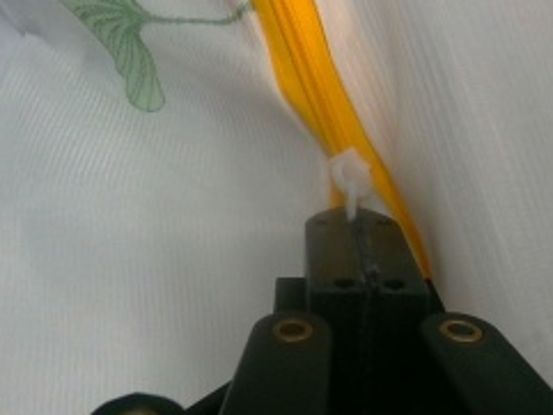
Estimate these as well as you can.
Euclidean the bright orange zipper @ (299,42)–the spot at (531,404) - 0.089m
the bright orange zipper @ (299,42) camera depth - 0.116m
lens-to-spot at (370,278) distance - 0.081m
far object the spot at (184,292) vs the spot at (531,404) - the spot at (184,292)
